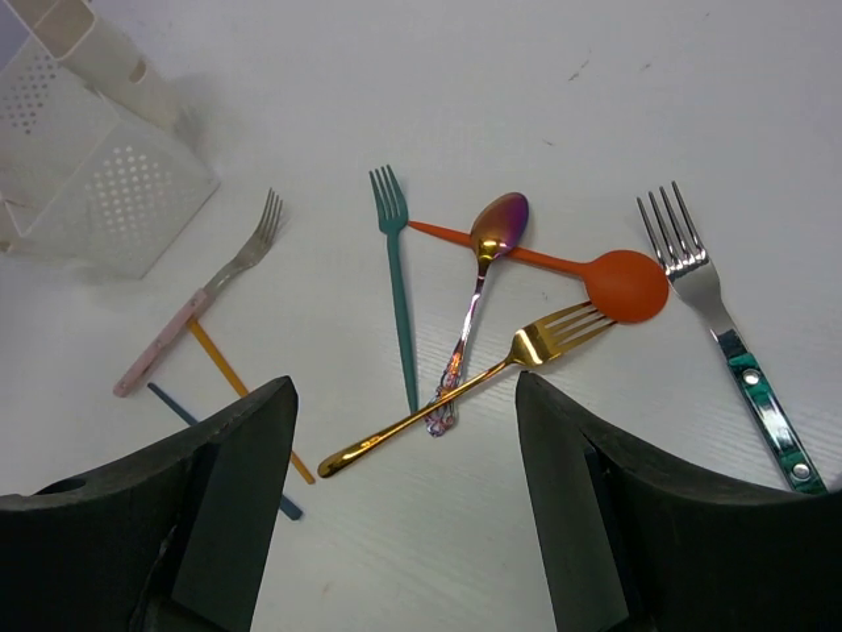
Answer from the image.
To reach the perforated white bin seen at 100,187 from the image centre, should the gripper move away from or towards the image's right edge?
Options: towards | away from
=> away from
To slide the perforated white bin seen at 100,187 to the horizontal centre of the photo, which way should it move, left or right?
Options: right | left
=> right
